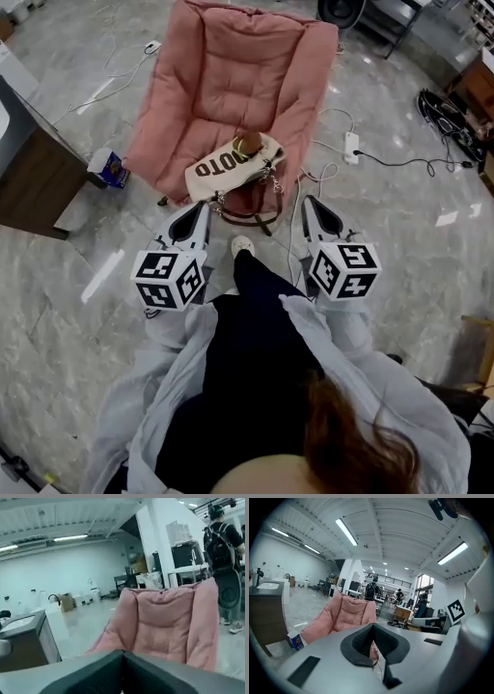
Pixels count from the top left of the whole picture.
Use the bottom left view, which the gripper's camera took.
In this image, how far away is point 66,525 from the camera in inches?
152.37

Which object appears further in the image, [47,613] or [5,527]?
[5,527]

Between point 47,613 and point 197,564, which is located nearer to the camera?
point 47,613

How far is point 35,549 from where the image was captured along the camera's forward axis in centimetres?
393.5

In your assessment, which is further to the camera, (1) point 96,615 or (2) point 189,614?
(1) point 96,615

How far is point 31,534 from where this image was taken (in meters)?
3.426

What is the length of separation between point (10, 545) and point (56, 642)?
350.0 centimetres

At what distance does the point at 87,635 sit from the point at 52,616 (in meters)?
0.696

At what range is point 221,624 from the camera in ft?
5.427

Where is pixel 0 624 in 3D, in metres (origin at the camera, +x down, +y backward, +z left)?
(0.267, -0.986, 1.081)

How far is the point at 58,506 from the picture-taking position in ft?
8.885

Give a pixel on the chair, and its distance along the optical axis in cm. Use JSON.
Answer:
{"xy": [169, 618], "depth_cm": 73.9}

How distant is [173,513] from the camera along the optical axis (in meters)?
3.181

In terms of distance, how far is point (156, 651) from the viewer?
749mm

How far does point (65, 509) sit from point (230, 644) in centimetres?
410.5

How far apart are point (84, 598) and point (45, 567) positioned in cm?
171.7

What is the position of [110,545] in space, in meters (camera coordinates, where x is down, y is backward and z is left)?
(-1.936, -5.021, 0.439)

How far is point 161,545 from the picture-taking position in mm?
2937
